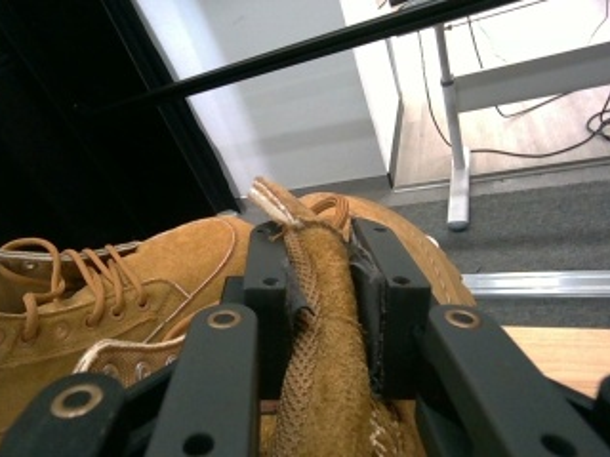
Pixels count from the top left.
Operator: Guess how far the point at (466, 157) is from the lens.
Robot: Roughly 174 cm.
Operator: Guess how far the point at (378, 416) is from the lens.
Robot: Roughly 8 cm.
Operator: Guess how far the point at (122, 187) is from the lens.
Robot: Roughly 136 cm.
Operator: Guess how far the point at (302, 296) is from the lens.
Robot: Roughly 9 cm.
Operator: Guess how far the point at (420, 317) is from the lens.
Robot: Roughly 8 cm.
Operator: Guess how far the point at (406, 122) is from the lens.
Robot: Roughly 217 cm.
